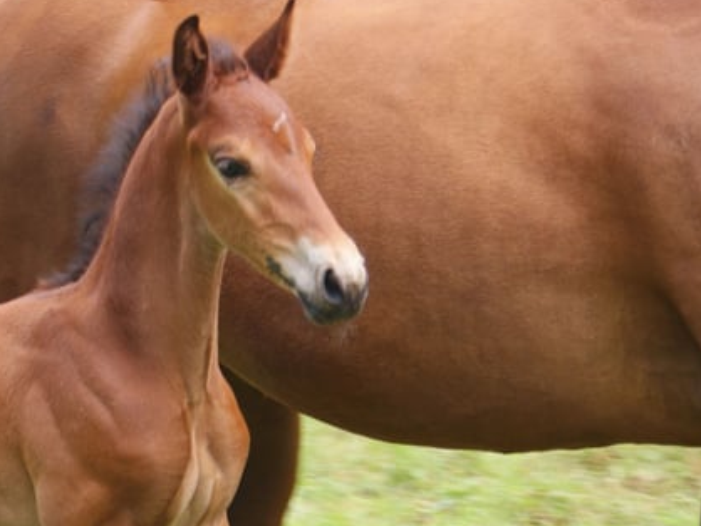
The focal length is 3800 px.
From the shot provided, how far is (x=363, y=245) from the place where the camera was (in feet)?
24.4

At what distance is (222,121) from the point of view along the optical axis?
238 inches

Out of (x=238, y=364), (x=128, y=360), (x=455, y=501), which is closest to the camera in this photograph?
(x=128, y=360)

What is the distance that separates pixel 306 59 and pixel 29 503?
1.35 metres

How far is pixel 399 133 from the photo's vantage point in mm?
7466

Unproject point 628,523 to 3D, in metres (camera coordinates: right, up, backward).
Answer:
(0.87, -0.81, -11.87)

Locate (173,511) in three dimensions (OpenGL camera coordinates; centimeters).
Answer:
(-30, -42, -640)

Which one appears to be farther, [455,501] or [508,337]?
[455,501]

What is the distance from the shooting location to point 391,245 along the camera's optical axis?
7.41 meters

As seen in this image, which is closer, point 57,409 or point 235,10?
point 57,409

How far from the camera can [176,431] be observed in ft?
20.8

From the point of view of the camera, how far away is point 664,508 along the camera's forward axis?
12.1 meters

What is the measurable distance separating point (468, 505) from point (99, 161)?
522cm

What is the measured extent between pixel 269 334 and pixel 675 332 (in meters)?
0.87

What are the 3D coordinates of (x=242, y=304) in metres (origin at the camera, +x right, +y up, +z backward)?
(-0.22, -0.08, -7.71)

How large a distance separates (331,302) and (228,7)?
2.43 meters

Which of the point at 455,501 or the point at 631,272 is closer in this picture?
the point at 631,272

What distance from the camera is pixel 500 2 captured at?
7582mm

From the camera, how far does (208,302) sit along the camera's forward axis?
255 inches

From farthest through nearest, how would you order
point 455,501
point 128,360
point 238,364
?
point 455,501
point 238,364
point 128,360

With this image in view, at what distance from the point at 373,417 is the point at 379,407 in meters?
0.07

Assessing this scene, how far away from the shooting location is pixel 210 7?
8073 mm

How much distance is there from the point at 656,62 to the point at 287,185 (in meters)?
1.50
